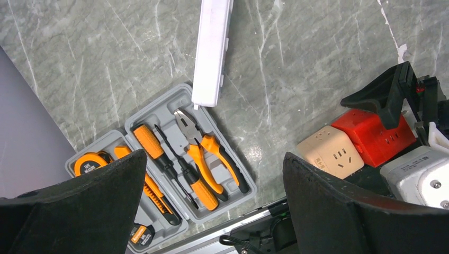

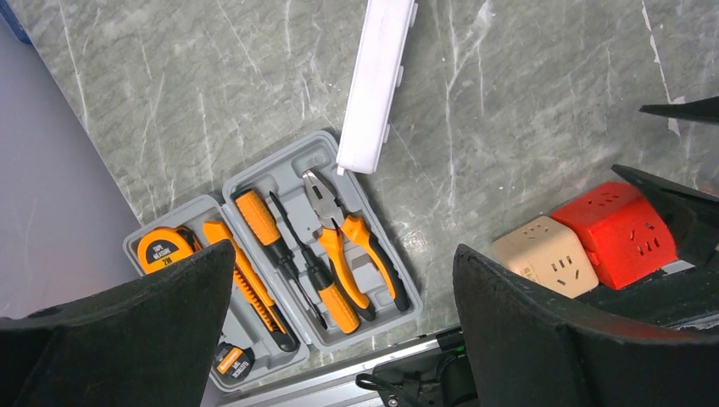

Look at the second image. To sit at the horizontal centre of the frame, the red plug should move left.
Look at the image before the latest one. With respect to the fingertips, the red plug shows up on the right side of the frame.
